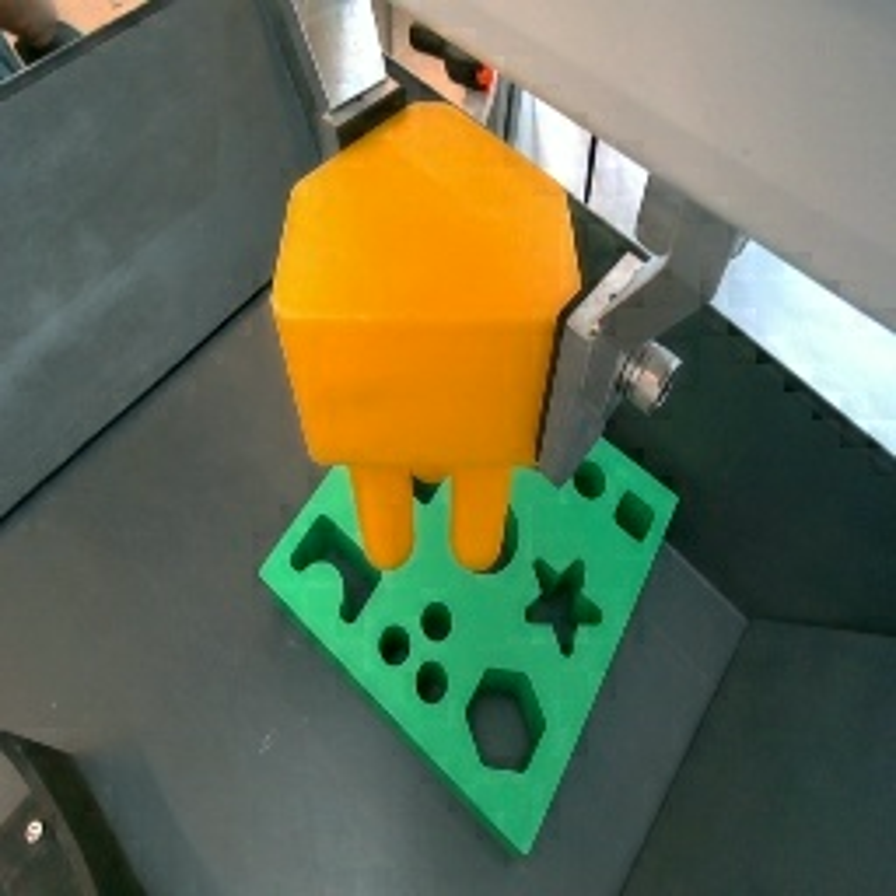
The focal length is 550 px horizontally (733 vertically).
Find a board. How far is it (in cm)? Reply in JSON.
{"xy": [474, 614], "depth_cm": 38.8}
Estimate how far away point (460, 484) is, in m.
0.16
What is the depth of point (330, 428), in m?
0.13
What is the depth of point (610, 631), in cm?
38.6
